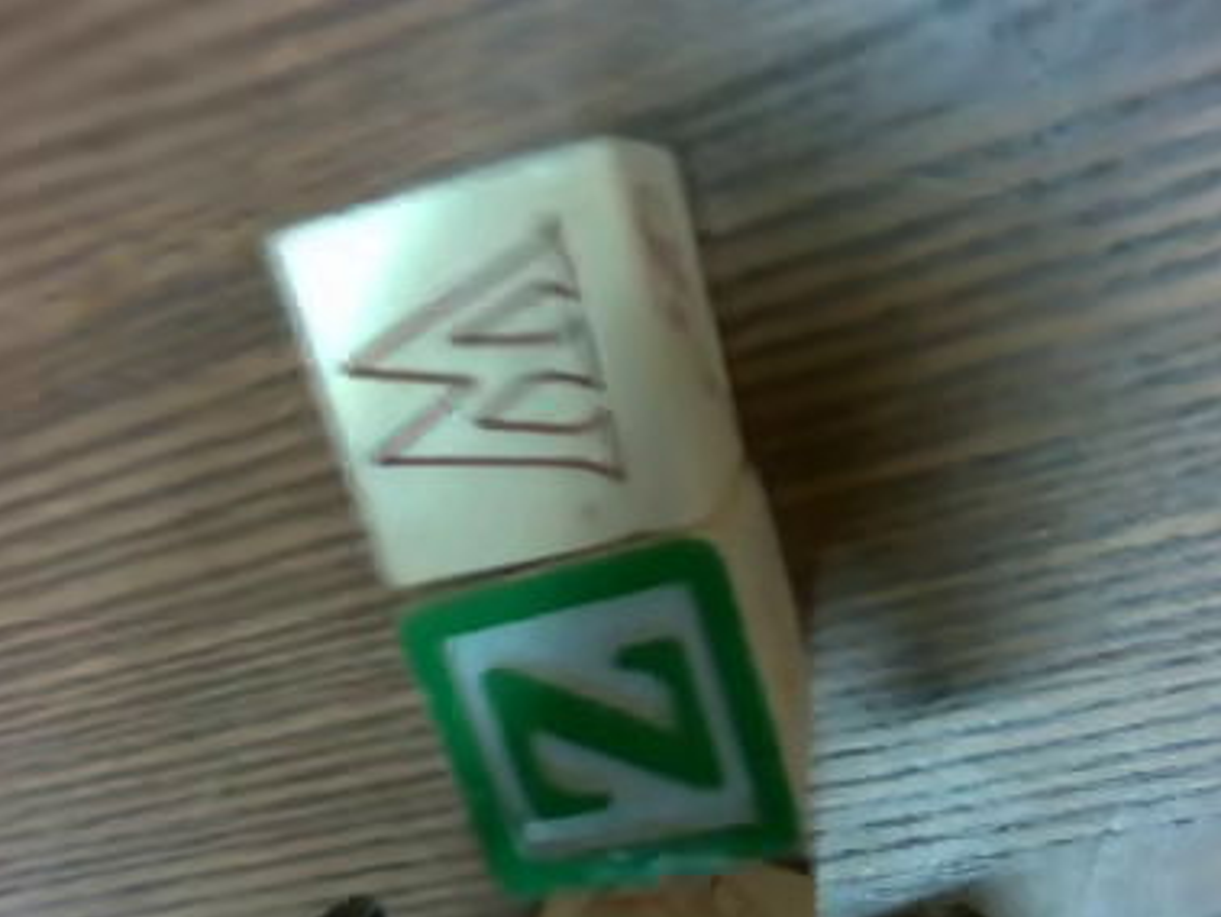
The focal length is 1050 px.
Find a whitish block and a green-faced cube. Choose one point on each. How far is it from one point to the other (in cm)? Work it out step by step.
Whitish block: pixel (499, 305), depth ≈ 8.1 cm
Green-faced cube: pixel (605, 663), depth ≈ 8.9 cm
Difference across the image ≈ 3.0 cm
Depth difference = 8.9 − 8.1 = 0.8 cm
Total distance = √(difference across the image² + depth difference²) = √(3.0² + 0.8²) = 3.1 cm
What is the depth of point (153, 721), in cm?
13.6
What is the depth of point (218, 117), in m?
0.110
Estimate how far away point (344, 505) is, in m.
0.122
